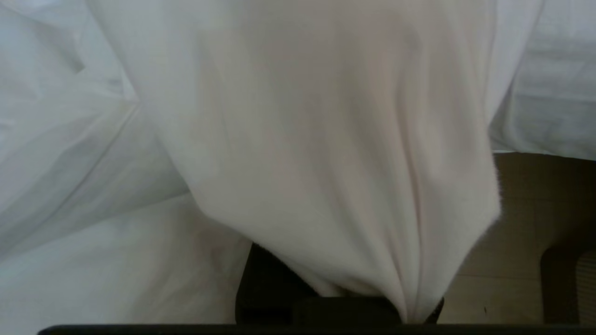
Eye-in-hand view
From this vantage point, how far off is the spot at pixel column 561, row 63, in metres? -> The spot at pixel column 561, row 63 sits about 0.285 m away.
